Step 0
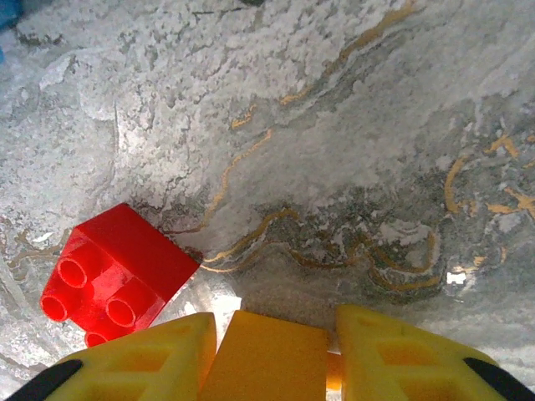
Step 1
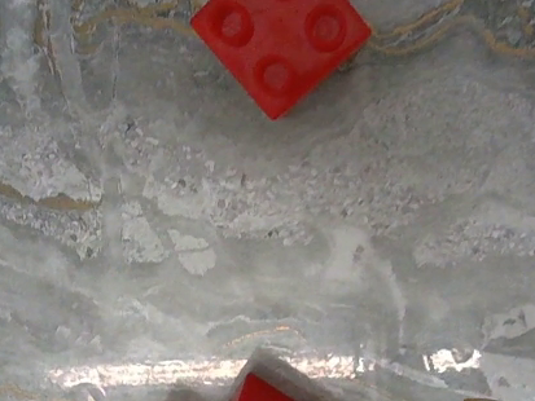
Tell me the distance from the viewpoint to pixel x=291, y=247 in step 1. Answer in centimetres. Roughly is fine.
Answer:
15 centimeters
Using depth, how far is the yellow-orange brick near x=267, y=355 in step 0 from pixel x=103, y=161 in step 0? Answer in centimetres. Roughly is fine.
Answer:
7 centimeters
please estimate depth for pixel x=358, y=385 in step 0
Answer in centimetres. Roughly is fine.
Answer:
6 centimeters
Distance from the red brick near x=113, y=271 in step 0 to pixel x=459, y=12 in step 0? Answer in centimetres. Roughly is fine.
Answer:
10 centimeters
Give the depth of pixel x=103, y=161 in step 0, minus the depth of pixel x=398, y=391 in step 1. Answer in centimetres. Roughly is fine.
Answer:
-6 centimeters
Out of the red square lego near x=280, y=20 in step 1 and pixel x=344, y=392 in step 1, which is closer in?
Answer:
the red square lego near x=280, y=20 in step 1
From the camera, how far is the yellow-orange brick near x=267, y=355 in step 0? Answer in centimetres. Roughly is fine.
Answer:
9 centimeters
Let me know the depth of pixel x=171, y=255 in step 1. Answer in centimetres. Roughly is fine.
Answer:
16 centimeters
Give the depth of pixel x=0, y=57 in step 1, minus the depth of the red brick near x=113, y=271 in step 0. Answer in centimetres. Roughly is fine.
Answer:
7 centimeters
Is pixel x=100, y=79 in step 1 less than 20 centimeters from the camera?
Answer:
yes
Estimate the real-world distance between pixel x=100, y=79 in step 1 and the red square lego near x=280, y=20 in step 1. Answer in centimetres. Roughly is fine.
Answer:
6 centimeters
